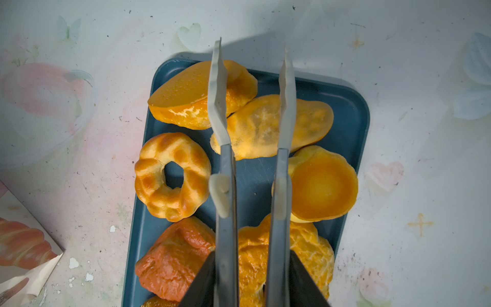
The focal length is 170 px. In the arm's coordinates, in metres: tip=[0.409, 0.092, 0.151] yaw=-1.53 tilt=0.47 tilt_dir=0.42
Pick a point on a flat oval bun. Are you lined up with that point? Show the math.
Flat oval bun: pixel (255, 127)
Going straight down, the gripper lands at: (247, 260)
Gap right in the image ≈ -0.008 m, ignoring height (the point only appears right of the landing spot because of the viewpoint)
Gap up in the image ≈ 0.078 m
Image right, in the arm's axes = (cos(yaw), sin(yaw)) = (cos(-1.53), sin(-1.53)) = (0.041, -0.999)
Image up, in the arm's axes = (-sin(yaw), cos(yaw)) = (0.999, 0.041)
Move = gap right × image right + gap up × image up = -0.008 × (0.041, -0.999) + 0.078 × (0.999, 0.041) = (0.078, 0.011) m
Goal = tip + move = (0.409, 0.092) + (0.078, 0.011) = (0.487, 0.103) m
Distance to move = √(0.078² + 0.011²) = 0.079 m
Lined up (within 0.02 m)? 0.079 ≥ 0.02, so no
